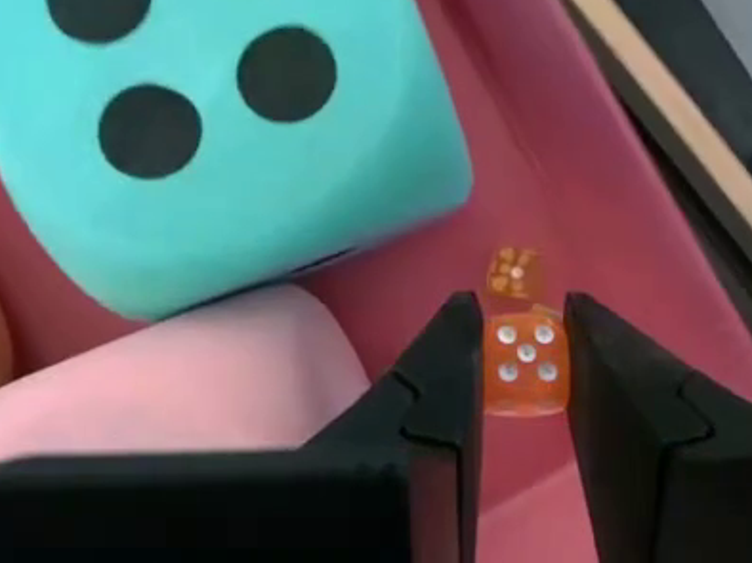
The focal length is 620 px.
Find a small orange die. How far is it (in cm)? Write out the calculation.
Position in the image: (523, 334)
Edges: (525, 312), (528, 415)
Apparent size = sqrt((528 - 525)^2 + (415 - 312)^2) = 103 px
True size: about 1.6 cm
Depth = focal length * true size / apparent size = 620 * 1.6 / 103 = 9.6 cm
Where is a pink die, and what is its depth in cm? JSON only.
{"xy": [228, 380], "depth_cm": 10.6}
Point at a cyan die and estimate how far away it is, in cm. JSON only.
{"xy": [207, 84], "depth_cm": 10.8}
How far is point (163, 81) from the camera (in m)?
0.108
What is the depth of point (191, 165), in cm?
10.9
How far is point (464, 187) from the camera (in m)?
0.136
